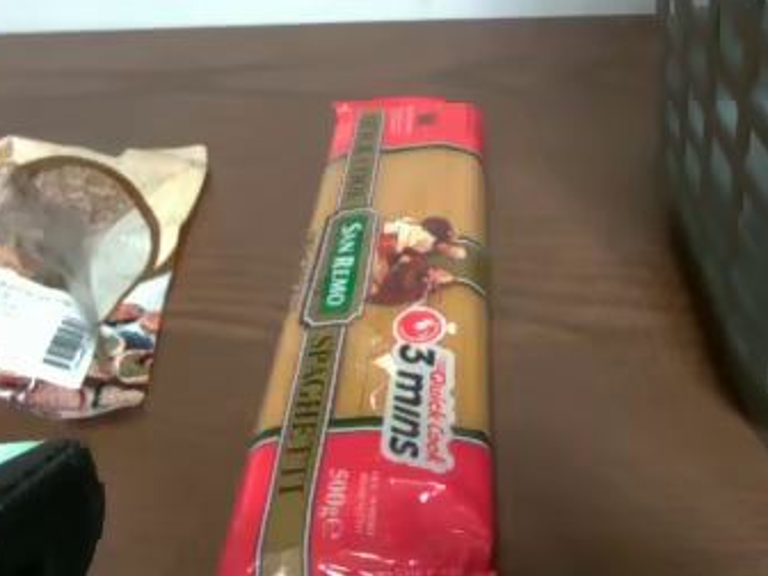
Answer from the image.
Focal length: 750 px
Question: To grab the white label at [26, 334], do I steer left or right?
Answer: left

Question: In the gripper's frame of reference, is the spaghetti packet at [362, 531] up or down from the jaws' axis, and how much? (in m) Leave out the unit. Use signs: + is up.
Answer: -0.112

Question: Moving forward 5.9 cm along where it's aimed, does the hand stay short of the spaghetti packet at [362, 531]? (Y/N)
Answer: Y

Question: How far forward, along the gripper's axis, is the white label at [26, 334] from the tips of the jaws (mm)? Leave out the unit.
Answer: 183

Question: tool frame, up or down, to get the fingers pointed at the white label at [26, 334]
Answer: down

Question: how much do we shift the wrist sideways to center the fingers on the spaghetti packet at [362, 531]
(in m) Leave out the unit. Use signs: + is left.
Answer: 0.027

